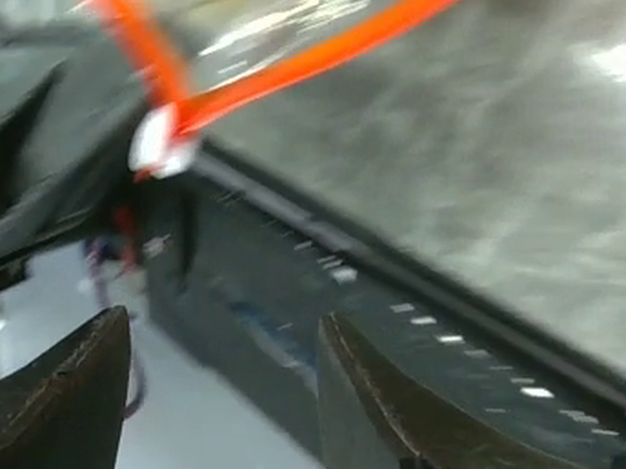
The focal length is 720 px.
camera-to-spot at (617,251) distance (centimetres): 22.9
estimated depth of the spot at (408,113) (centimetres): 27.3
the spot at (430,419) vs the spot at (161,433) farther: spot at (161,433)
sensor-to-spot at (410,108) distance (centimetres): 27.1
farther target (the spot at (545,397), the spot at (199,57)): spot at (545,397)
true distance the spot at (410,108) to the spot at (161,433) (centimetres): 36.1
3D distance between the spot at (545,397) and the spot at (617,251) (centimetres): 6.4
